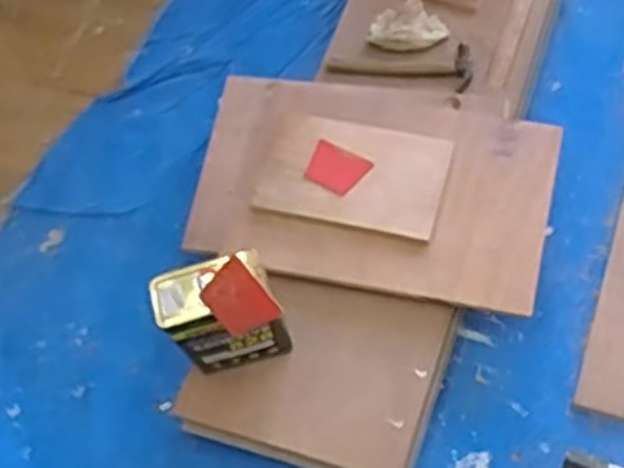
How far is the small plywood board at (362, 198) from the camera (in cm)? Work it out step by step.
Endpoints: (267, 156), (444, 190)
Actual size ≈ 33.1 cm
Apparent size = √((444 - 267)² + (190 - 156)²) = 180 px
Focal length ≈ 870 px
Distance from the camera = focal length × actual size / apparent size = 870 × 33.1 / 180 = 160.0 cm
